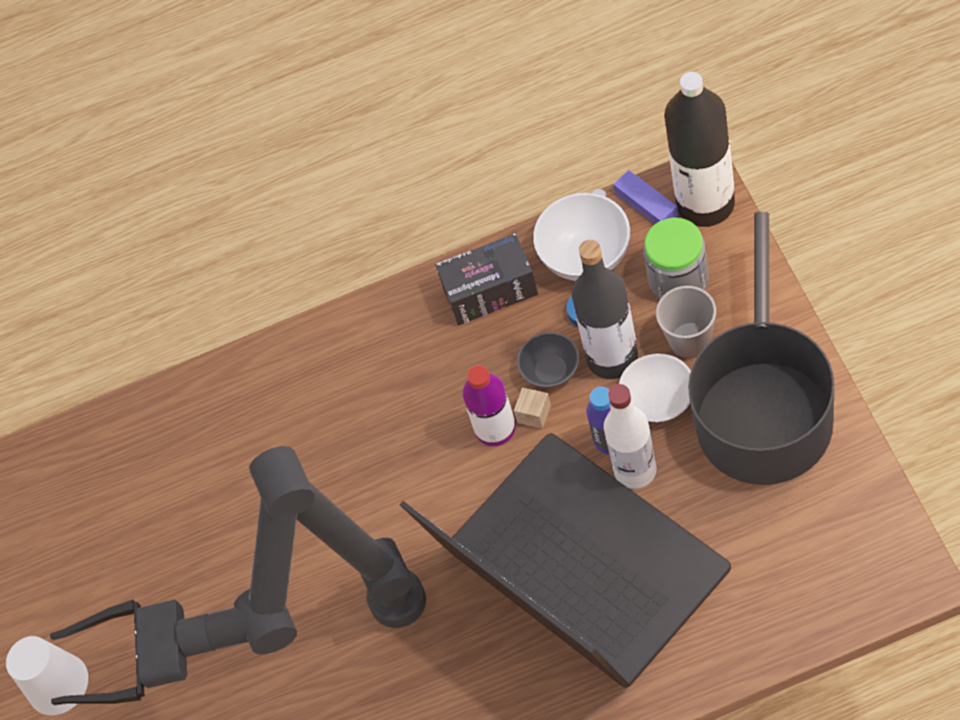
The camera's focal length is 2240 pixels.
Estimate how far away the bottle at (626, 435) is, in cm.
302.1
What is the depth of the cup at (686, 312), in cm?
329.0
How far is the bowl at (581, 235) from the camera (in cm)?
337.2
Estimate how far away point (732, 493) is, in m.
3.13
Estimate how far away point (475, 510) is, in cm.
317.6
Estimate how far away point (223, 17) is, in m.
4.46
